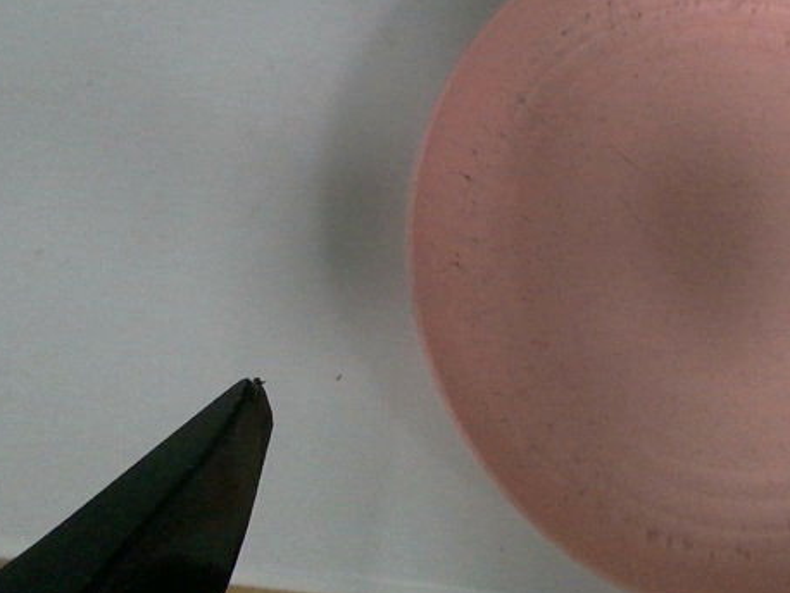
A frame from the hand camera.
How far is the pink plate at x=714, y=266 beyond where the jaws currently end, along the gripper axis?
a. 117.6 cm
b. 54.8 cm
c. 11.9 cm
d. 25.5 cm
c. 11.9 cm
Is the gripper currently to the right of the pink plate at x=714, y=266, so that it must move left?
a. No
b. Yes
a. No
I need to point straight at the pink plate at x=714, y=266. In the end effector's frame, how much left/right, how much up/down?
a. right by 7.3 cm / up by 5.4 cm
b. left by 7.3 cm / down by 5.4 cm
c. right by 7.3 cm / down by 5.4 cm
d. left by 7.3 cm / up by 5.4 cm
c. right by 7.3 cm / down by 5.4 cm
